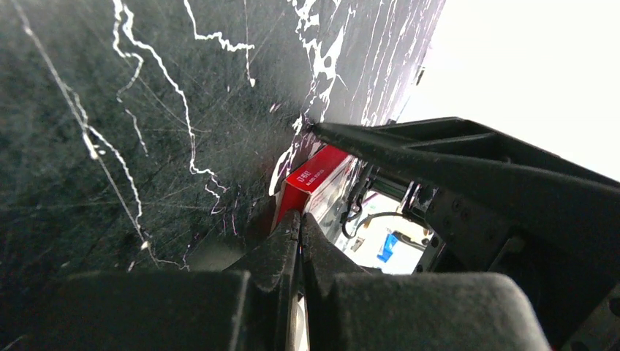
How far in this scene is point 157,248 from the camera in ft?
0.247

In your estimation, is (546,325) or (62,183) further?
(546,325)

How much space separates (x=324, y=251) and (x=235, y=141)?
0.133ft

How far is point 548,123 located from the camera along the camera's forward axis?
58.6cm

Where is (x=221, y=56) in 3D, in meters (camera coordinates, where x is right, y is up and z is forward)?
(-0.018, 0.026, 0.068)

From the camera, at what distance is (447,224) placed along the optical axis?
0.167 m

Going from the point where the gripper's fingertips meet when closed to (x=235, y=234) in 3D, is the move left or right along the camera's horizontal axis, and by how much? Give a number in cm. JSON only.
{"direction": "left", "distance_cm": 2.3}

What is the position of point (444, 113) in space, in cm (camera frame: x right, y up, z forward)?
(30.1, 14.0, 67.7)

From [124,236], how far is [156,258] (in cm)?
1.5

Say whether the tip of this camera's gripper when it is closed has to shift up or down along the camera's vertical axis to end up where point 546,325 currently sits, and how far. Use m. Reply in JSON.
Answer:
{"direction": "down", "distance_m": 0.038}

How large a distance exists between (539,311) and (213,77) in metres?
0.144

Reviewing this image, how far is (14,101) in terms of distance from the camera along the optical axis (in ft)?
0.122

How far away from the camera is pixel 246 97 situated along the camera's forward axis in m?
0.083

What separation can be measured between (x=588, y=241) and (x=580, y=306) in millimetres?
35

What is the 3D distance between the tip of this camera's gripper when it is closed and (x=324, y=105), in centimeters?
5.4

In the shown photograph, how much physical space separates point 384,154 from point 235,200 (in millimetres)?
62

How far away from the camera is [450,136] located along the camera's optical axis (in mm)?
161

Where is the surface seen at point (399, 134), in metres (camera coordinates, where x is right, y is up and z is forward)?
(0.047, 0.021, 0.155)

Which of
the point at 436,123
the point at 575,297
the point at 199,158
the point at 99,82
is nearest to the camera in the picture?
the point at 99,82

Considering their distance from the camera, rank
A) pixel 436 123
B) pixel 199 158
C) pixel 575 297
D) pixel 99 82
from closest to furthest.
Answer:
pixel 99 82, pixel 199 158, pixel 575 297, pixel 436 123

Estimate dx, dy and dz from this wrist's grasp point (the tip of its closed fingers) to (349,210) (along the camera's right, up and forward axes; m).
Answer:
(0.065, -0.027, 0.296)

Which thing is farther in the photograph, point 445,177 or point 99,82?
point 445,177

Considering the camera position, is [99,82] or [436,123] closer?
[99,82]

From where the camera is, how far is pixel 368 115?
0.907 feet

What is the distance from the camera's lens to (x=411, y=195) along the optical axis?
466 mm

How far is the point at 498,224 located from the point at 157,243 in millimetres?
134

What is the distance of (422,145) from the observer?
13.6 cm
